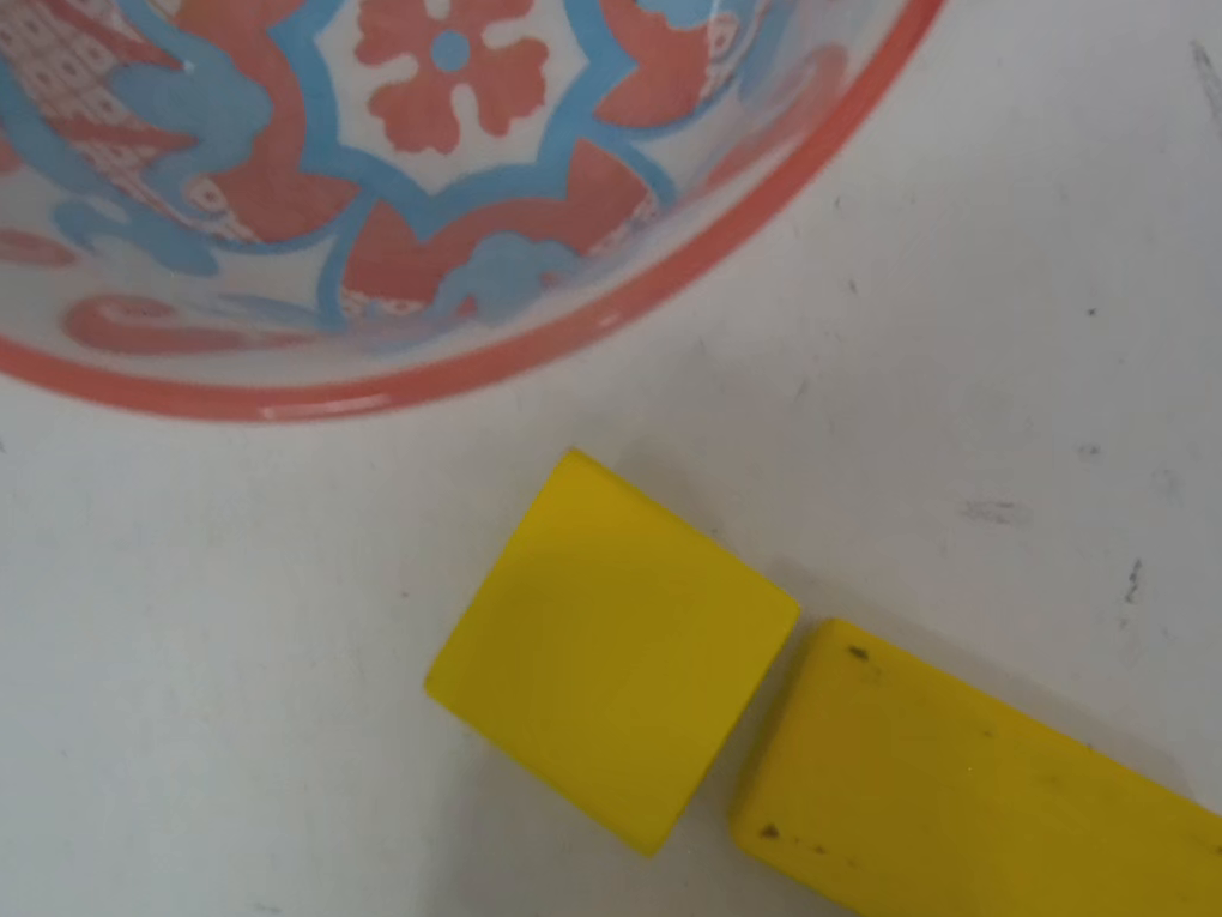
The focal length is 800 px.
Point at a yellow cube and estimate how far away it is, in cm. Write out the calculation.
Location: (605, 659)
Endpoints: (491, 572), (728, 730)
Size in the image = sqrt((728 - 491)**2 + (730 - 572)**2) = 285 px
Physical size ~ 3.1 cm
Distance from the camera = focal length * physical size / size in the image = 800 * 3.1 / 285 = 8.7 cm
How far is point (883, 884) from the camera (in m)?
0.096
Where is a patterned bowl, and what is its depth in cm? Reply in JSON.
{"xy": [254, 106], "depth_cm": 11.2}
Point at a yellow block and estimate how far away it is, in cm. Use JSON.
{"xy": [965, 825], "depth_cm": 9.6}
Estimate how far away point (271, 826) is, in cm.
11.7
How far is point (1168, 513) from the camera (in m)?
0.112
